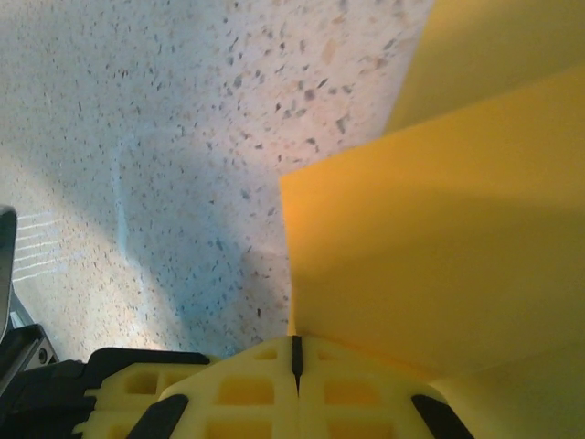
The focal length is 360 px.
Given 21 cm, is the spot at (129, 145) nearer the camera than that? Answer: yes
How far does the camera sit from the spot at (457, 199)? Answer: I'd estimate 7.3 cm.
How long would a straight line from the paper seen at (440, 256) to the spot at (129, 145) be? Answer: Approximately 15.0 cm.
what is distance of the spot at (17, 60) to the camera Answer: Roughly 26.5 cm.
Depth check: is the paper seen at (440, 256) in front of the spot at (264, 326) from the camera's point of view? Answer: yes
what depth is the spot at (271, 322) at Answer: Approximately 12.4 cm.
